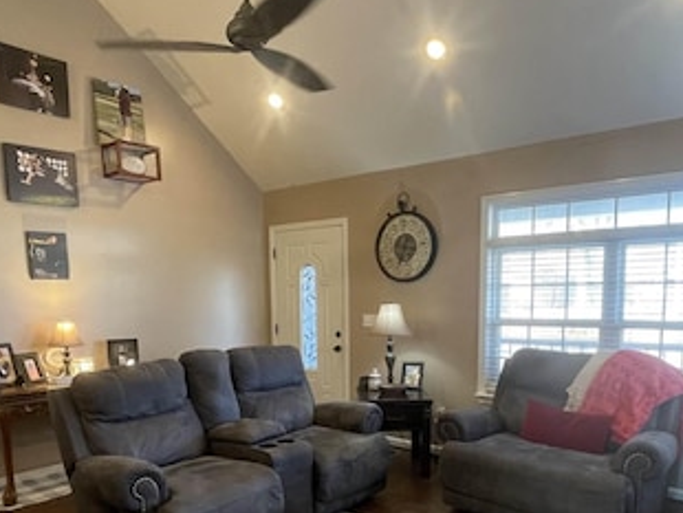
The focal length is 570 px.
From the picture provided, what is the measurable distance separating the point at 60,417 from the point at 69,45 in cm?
318

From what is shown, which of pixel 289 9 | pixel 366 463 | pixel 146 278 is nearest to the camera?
pixel 289 9

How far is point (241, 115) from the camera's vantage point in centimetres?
551

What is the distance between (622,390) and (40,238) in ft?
14.3

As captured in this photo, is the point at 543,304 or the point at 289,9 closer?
the point at 289,9

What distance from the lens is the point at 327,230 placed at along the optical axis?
19.0ft

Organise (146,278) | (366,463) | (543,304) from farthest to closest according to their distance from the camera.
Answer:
(146,278) → (543,304) → (366,463)

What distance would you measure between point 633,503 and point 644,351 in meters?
1.41

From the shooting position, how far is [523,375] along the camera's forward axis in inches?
156

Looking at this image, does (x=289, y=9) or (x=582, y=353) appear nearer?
(x=289, y=9)

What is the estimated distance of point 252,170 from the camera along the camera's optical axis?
20.2ft

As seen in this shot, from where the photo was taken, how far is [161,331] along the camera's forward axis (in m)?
5.31

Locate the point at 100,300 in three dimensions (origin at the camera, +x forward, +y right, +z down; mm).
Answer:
(4890, -2034, 415)

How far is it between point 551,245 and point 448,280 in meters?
0.90

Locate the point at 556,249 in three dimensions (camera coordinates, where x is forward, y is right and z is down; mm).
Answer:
(4387, 1641, -14)

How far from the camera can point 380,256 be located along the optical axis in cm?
535

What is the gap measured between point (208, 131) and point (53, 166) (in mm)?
1564

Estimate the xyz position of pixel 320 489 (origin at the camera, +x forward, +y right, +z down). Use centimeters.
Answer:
(323, -13, 141)

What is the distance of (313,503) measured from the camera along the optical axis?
322 centimetres

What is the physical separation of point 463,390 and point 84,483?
10.1ft

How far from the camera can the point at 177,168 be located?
5.55 meters

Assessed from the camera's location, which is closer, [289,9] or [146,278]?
[289,9]

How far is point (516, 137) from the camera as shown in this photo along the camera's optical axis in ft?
14.7
